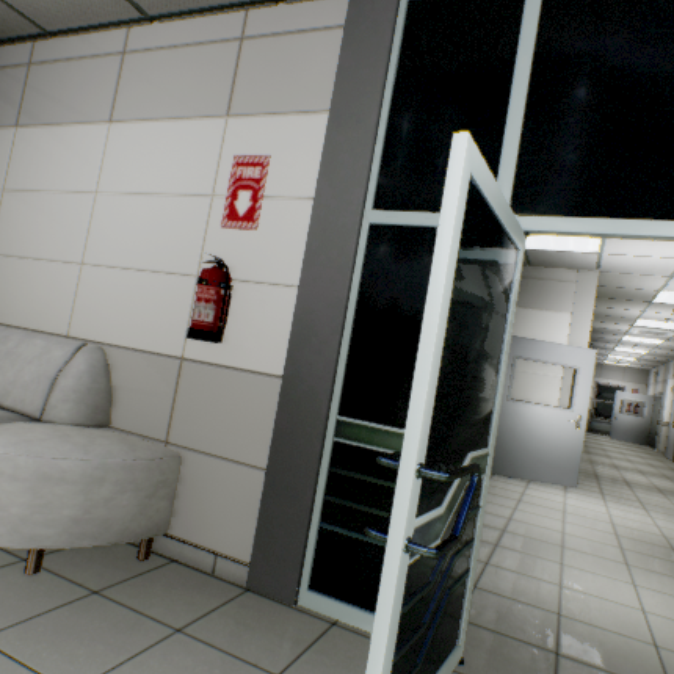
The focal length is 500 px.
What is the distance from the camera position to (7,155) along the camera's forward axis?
402 cm

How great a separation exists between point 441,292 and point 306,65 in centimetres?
210

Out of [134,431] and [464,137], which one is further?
[134,431]

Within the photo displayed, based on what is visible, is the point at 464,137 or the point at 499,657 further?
the point at 499,657

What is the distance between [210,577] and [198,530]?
267 millimetres

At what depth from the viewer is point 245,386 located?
283 cm

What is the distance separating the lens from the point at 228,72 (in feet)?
10.4

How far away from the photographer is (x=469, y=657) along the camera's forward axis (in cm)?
226

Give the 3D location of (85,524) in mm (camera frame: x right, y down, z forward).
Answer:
(-1210, 909, 2504)

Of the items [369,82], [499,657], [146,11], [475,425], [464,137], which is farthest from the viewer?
[146,11]

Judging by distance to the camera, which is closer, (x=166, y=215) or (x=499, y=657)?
(x=499, y=657)

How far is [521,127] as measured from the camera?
2351 mm

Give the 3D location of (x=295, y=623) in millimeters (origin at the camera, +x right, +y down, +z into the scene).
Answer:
(-188, 1345, 2361)

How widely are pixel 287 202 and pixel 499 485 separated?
5.18 metres

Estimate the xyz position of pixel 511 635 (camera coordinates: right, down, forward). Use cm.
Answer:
(91, 154, 252)

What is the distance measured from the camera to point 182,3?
3.23 metres

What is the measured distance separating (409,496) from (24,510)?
1.94 metres

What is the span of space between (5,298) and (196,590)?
263 cm

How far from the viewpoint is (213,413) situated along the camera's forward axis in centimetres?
290

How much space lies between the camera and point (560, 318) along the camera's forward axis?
25.0ft

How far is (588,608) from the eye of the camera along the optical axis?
2.99 m

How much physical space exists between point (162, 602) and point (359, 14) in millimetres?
3179

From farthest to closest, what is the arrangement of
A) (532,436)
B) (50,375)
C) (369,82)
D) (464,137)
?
(532,436), (50,375), (369,82), (464,137)
